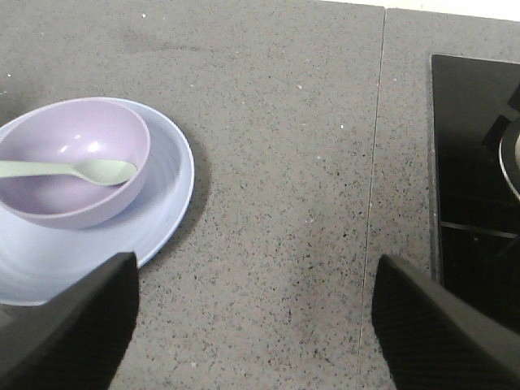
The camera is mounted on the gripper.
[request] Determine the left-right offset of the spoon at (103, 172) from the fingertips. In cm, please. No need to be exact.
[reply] Left: 15 centimeters.
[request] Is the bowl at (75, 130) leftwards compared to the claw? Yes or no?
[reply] Yes.
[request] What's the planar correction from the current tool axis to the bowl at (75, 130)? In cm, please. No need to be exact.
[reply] Left: 18 centimeters / down: 3 centimeters.
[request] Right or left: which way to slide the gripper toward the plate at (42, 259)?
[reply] Left.
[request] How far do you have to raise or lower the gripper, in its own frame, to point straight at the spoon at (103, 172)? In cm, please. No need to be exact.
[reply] Down: 6 centimeters.
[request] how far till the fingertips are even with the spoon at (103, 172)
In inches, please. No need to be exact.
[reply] 10 inches.
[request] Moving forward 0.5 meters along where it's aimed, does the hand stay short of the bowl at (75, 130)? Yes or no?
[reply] No.
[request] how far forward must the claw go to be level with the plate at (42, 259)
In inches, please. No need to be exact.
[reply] 8 inches.
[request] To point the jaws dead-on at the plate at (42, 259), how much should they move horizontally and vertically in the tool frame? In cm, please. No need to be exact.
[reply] Left: 18 centimeters / down: 11 centimeters.
